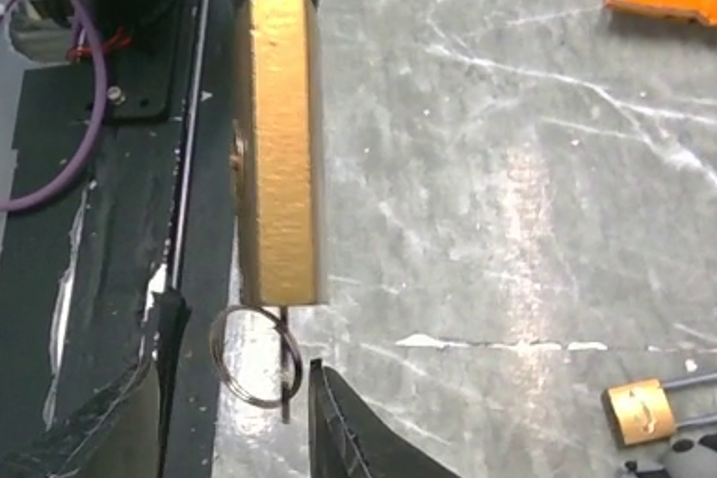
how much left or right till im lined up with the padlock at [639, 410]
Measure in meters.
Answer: right by 0.200 m
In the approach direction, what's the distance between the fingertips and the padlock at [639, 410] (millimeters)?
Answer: 111 mm
